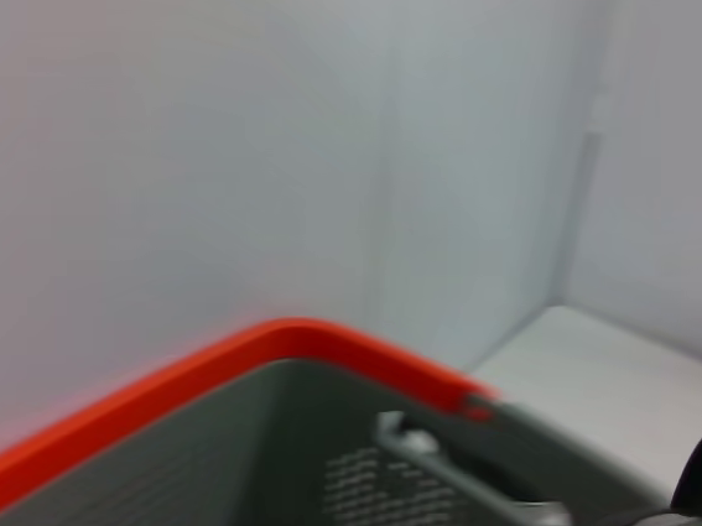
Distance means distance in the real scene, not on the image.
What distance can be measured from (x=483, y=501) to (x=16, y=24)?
0.33m

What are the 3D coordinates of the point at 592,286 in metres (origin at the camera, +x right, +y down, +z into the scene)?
(0.268, 0.026, 0.849)

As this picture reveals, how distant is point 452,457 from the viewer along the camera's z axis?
0.44 m

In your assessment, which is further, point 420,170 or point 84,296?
point 420,170

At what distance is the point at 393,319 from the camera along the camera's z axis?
57.9 centimetres

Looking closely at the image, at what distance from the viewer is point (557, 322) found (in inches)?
32.69

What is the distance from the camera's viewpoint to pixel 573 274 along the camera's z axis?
0.85m

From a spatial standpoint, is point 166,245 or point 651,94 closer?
point 166,245

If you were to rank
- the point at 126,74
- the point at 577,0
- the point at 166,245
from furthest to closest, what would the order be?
1. the point at 577,0
2. the point at 166,245
3. the point at 126,74

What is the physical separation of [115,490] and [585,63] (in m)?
0.56

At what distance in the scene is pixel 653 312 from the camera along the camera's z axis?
821mm

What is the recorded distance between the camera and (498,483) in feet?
1.42

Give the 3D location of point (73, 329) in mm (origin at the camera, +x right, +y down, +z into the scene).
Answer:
(-123, 30, 335)

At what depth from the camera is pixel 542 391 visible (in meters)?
0.72

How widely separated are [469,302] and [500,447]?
296 millimetres

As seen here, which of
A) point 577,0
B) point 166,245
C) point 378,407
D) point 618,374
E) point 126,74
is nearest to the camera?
point 126,74

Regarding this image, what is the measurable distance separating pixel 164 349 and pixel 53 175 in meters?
0.12

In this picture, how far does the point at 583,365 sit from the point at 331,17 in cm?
49.3

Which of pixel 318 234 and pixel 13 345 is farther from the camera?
pixel 318 234

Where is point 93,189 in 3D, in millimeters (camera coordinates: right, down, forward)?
(-109, -31, 318)

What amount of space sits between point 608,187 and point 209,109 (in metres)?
0.56

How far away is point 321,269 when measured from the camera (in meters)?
0.47

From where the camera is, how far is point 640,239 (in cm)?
80.0
